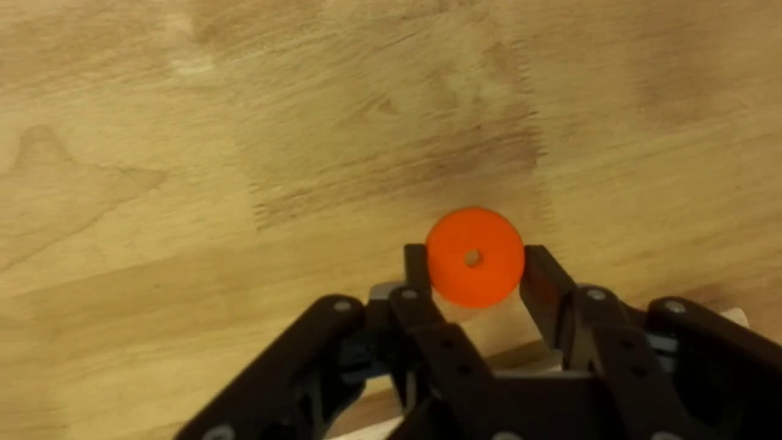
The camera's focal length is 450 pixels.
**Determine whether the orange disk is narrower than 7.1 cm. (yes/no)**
yes

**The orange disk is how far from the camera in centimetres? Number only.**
15.6

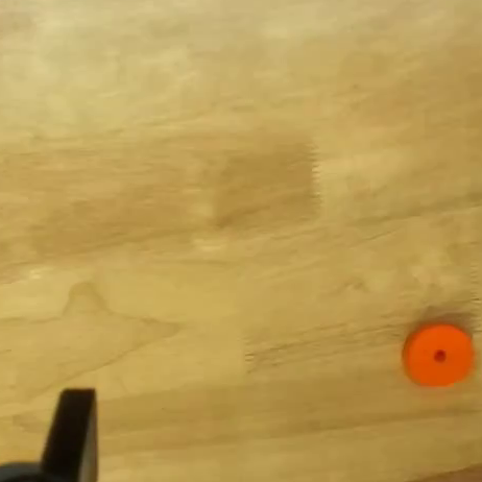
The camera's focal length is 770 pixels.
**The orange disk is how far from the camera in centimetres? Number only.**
43.4

